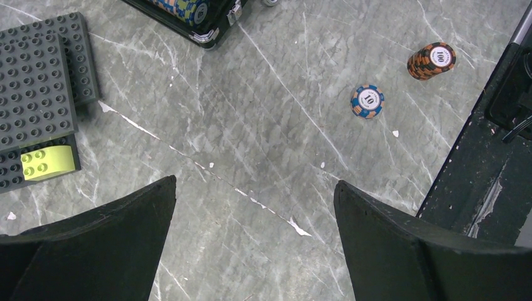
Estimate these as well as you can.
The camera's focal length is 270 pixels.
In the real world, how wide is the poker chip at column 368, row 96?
1.6in
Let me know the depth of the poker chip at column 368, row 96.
13.7in
